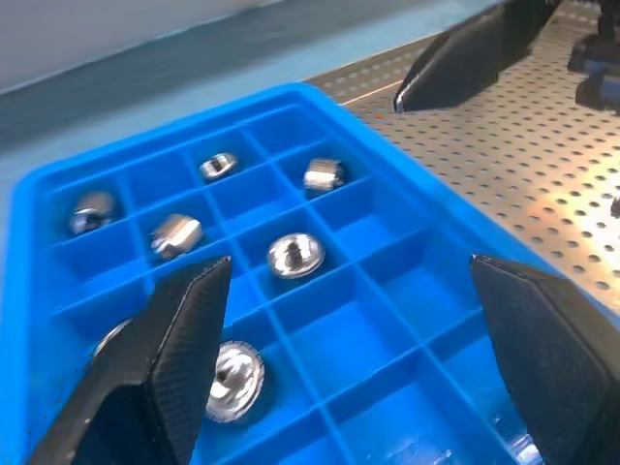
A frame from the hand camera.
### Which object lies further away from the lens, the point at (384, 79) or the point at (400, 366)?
The point at (384, 79).

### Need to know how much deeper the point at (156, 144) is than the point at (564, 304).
Roughly 0.230 m.

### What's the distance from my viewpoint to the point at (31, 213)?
Roughly 0.245 m.

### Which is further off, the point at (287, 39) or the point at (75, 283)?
The point at (287, 39).

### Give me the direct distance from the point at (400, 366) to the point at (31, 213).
Roughly 0.245 m.

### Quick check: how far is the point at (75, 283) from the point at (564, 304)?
Roughly 0.267 m.

